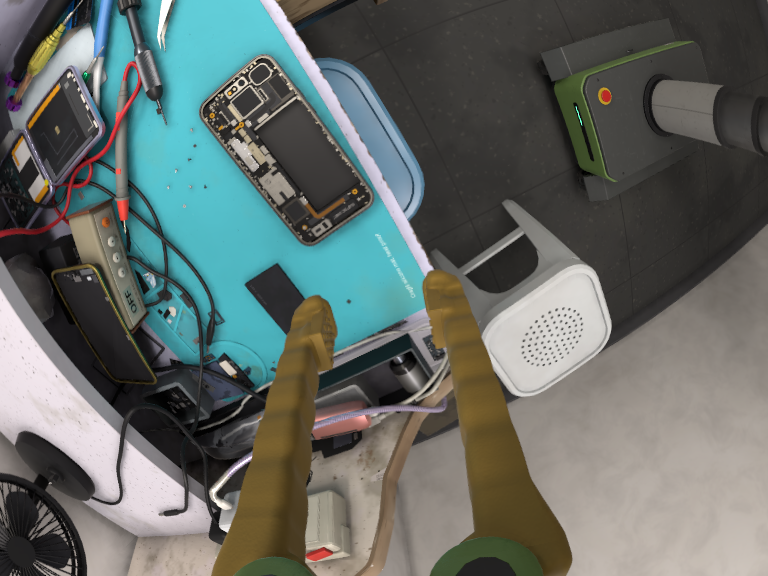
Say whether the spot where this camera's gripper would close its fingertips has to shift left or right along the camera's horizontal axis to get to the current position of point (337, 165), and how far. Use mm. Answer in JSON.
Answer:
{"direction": "left", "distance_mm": 33}

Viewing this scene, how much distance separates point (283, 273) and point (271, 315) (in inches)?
1.77

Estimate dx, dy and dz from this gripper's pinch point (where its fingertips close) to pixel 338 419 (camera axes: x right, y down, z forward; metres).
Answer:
(-0.036, 0.101, 0.105)

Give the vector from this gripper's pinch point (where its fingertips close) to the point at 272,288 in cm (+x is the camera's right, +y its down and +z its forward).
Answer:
(-9.4, -0.9, 11.9)

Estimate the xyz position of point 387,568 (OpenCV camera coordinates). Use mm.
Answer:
(12, 932, 891)

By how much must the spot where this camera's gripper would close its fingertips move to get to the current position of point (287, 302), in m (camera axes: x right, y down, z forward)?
(-0.083, 0.003, 0.127)

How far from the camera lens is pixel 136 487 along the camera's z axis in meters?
0.248

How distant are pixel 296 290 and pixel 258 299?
37 millimetres

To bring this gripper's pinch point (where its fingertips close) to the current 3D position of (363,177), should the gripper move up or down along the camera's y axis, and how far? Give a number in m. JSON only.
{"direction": "up", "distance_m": 0.093}

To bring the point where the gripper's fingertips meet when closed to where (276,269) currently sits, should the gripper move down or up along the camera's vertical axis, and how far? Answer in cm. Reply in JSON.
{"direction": "up", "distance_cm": 2.6}

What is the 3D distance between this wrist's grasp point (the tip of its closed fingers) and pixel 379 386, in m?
0.200

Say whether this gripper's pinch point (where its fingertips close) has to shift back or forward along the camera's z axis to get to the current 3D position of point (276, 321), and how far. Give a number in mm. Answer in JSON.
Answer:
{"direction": "forward", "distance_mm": 135}

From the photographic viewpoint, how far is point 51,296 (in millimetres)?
268

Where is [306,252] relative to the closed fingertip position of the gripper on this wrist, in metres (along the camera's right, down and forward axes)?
(-0.062, -0.040, 0.111)

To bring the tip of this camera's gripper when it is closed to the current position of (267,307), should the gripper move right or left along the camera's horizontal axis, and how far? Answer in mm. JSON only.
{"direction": "left", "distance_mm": 102}

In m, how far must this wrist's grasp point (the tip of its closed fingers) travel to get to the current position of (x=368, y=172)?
0.133

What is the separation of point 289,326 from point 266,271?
0.059m

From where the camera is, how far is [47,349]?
16.8cm

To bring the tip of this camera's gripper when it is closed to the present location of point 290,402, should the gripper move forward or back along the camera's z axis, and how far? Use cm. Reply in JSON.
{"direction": "back", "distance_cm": 7.5}

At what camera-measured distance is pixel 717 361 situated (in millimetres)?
934
